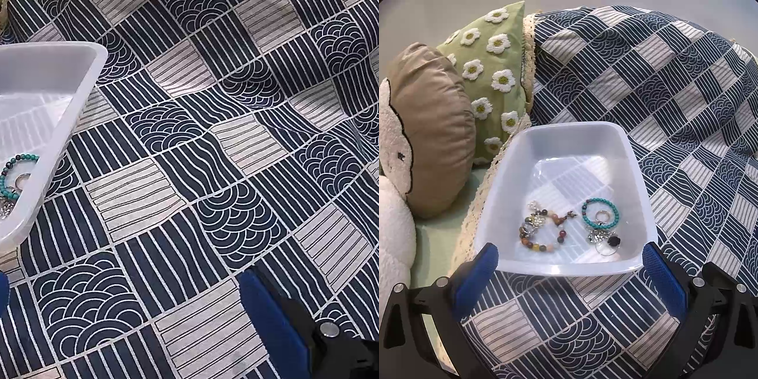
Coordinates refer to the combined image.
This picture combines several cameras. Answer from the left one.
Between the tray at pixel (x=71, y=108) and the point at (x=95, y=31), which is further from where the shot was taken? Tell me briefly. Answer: The point at (x=95, y=31), by depth.
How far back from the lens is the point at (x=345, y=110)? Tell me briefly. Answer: About 38.6 cm from the camera.
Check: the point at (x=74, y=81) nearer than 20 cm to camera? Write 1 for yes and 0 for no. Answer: 0
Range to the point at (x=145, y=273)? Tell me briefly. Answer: Roughly 22.2 cm.
